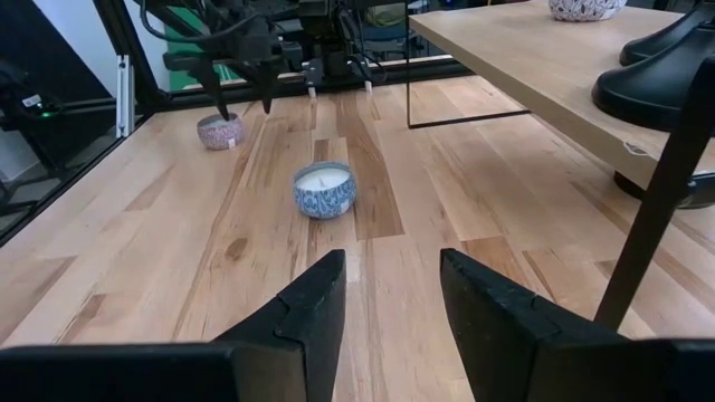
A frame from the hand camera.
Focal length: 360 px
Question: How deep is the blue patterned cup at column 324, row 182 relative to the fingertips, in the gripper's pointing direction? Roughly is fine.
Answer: About 24 cm

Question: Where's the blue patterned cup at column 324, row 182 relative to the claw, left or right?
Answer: Left

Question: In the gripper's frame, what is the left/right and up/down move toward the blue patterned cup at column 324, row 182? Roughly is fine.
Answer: Left 5 cm; down 5 cm

